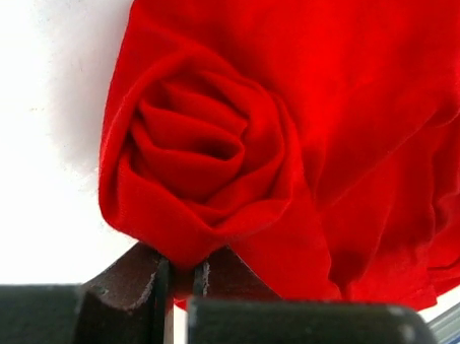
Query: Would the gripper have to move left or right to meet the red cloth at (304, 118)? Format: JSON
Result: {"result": "right"}
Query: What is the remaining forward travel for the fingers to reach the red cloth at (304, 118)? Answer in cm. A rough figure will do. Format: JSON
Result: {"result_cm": 3}
